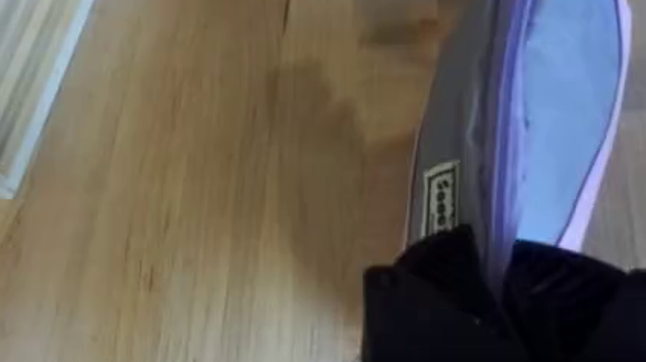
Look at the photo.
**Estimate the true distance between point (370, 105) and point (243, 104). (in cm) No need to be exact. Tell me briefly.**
Point (370, 105) and point (243, 104) are 7 cm apart.

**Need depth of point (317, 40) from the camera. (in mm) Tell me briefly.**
The camera is separated from point (317, 40) by 333 mm.

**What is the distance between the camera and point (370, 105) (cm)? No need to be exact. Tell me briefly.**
Along the camera's viewing axis, point (370, 105) is 31 cm out.

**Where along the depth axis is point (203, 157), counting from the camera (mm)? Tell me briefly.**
The camera is separated from point (203, 157) by 313 mm.

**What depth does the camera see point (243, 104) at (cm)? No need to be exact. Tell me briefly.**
The camera is separated from point (243, 104) by 32 cm.

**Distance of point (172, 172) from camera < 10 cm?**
no

